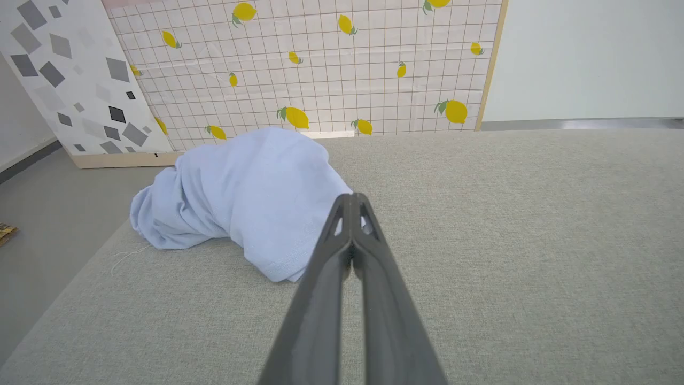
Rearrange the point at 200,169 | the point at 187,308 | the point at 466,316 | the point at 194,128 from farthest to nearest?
the point at 194,128
the point at 200,169
the point at 187,308
the point at 466,316

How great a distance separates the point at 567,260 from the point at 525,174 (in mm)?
141

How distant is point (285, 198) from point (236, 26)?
809mm

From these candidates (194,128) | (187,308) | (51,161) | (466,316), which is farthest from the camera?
(51,161)

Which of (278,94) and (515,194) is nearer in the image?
(515,194)

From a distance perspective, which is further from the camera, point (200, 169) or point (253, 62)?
point (253, 62)

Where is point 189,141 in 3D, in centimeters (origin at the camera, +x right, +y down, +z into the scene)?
(-65.0, -17.4, 110.3)

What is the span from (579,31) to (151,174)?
1.853 metres

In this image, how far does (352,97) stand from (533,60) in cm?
73.3

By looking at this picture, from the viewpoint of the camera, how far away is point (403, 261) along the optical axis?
10.19 inches

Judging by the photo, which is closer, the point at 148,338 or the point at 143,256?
the point at 148,338

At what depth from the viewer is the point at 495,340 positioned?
19.9cm

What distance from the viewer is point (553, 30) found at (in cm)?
93.1

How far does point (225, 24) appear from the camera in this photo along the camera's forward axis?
32.57 inches

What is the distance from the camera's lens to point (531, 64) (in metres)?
1.006

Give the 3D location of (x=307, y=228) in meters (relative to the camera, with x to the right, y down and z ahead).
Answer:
(-0.035, 0.046, 0.261)

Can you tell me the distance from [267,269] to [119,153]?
4.456 ft

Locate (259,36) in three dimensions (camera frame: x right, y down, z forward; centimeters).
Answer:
(-27.0, -47.6, 84.5)

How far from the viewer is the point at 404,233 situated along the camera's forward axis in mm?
285

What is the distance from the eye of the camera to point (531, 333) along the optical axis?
200 mm

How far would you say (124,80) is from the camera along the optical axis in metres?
0.954

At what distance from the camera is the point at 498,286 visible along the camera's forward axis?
9.05 inches

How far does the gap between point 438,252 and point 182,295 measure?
0.850ft
